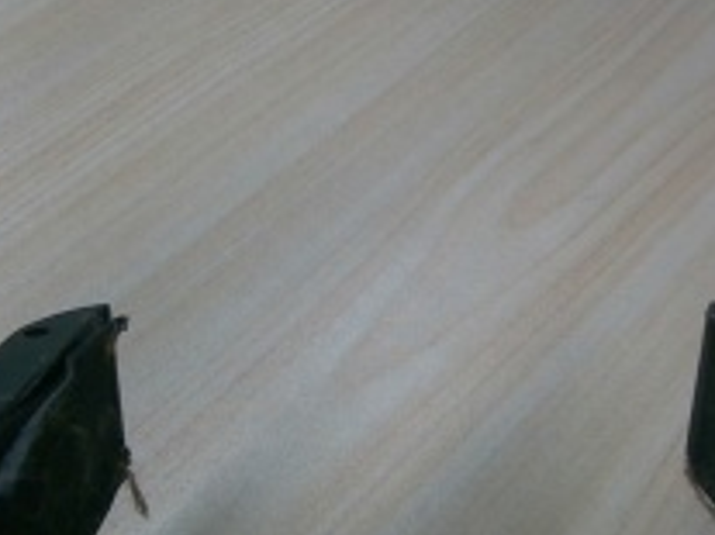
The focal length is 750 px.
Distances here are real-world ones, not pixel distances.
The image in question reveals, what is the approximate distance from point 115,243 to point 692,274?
0.384ft

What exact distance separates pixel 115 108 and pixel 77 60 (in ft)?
0.064

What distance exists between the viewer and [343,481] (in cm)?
12.6

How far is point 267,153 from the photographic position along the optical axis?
0.166m

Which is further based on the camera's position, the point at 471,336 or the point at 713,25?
the point at 713,25

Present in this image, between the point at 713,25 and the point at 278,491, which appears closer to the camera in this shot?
the point at 278,491

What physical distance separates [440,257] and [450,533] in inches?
2.16

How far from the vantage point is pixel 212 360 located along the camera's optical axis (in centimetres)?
13.7

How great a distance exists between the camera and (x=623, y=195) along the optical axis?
0.537 feet

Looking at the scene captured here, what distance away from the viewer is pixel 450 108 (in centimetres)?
17.6

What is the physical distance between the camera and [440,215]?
6.23 inches

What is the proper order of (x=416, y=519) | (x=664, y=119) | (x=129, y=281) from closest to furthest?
(x=416, y=519) → (x=129, y=281) → (x=664, y=119)

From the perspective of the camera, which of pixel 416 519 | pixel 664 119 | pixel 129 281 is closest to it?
pixel 416 519

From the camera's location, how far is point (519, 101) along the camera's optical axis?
7.00 inches

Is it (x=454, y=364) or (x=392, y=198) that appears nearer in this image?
(x=454, y=364)

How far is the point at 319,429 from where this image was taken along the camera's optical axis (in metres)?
0.131

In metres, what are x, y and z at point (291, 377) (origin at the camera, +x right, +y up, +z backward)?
(-0.012, -0.020, -0.136)

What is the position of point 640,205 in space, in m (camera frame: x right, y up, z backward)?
(0.061, 0.013, -0.162)

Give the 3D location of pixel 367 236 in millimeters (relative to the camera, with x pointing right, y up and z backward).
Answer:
(2, 6, -154)

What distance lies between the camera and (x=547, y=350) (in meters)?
0.142

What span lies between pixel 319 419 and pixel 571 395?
4.6 centimetres

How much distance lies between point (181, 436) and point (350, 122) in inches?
3.19

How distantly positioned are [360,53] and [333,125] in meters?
0.025
